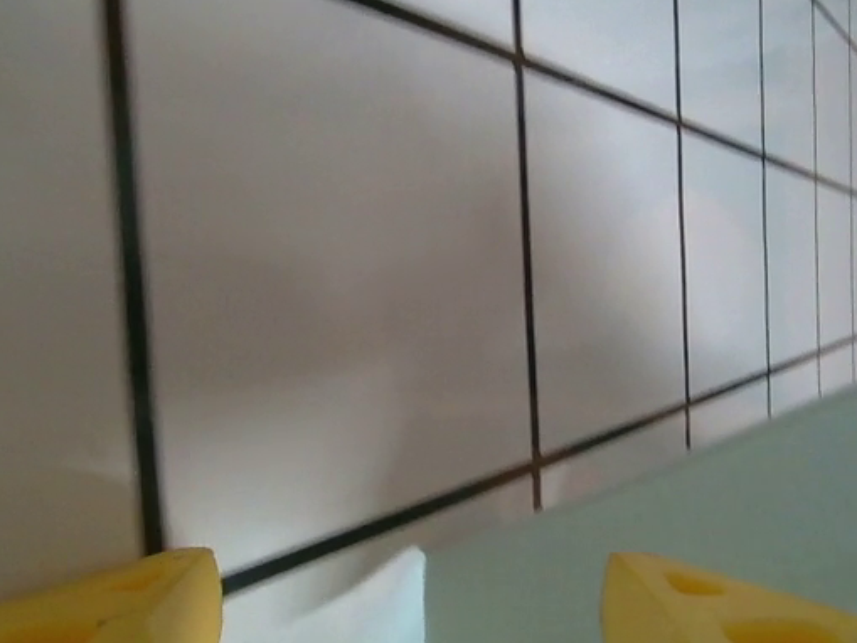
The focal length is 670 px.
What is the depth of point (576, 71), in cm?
18.1
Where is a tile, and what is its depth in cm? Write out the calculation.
Pixel: (600, 159)
Endpoints: (600, 99), (611, 424)
Apparent size = sqrt((611 - 600)**2 + (424 - 99)**2) = 325 px
Real size ~ 9.4 cm
Depth = focal length * real size / apparent size = 670 * 9.4 / 325 = 19.4 cm
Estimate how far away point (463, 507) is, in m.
0.15
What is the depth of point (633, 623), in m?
0.08
